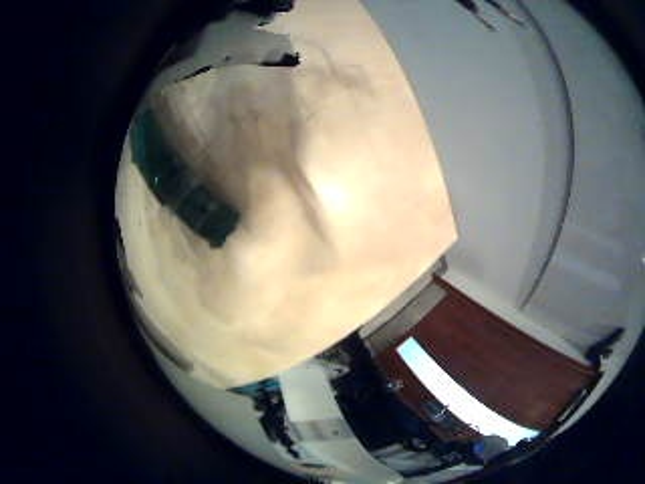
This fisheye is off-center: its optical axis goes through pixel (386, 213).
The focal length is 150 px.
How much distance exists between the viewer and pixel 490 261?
0.825 metres

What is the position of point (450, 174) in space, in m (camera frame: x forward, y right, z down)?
(0.733, 0.327, -0.200)

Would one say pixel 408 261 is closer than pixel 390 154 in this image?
No

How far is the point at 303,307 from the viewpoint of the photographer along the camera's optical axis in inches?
4.65

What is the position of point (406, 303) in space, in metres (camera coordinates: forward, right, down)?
(1.321, 0.184, 0.873)

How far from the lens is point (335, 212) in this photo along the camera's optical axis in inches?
4.58

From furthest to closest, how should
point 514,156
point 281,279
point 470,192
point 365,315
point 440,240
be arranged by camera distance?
point 470,192
point 514,156
point 440,240
point 365,315
point 281,279

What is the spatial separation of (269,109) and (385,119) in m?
0.092

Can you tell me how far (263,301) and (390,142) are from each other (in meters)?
0.183

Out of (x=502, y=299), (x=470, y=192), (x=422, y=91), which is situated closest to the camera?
(x=422, y=91)

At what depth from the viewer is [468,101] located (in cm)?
42.6

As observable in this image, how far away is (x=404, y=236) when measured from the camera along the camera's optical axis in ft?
0.518

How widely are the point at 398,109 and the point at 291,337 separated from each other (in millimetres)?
258

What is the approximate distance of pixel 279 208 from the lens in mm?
94

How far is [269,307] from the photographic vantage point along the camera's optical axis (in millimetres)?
101

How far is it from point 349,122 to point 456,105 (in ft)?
1.929

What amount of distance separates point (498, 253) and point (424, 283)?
828mm

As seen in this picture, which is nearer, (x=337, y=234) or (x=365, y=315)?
(x=337, y=234)

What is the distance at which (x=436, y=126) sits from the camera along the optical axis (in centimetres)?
61.5

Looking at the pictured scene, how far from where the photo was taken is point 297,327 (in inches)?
4.66

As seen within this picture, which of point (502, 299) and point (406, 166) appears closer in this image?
point (406, 166)

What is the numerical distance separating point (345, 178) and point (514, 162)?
0.604 metres

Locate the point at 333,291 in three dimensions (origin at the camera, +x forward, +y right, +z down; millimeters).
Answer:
(131, -52, 75)
